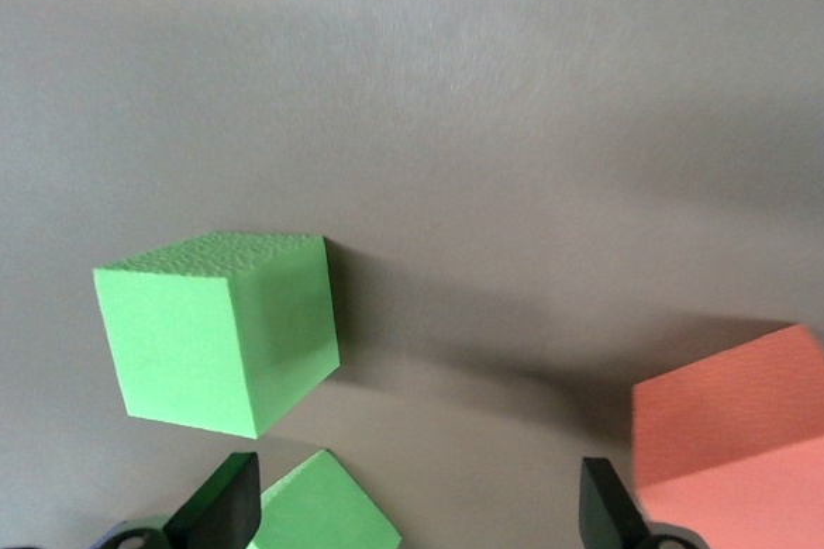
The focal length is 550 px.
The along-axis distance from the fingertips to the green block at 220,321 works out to two centimetres.
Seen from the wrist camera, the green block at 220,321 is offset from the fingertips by seven centimetres left.
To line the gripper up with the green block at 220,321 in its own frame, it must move five centimetres up.
